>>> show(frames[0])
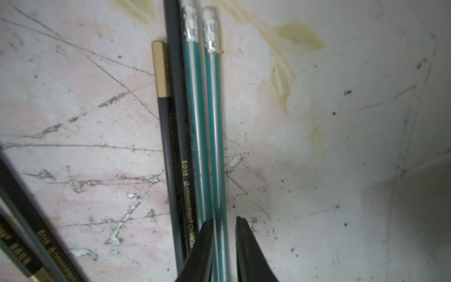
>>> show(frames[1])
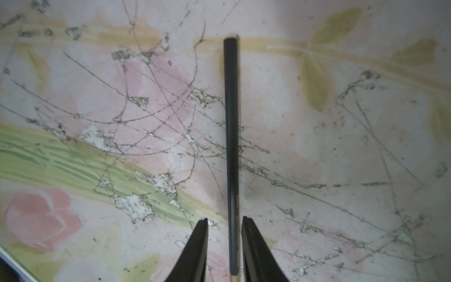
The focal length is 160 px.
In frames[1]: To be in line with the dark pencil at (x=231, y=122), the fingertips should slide 0.4 centimeters to the right.
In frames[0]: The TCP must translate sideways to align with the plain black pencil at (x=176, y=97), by 2.5 centimeters to the left.
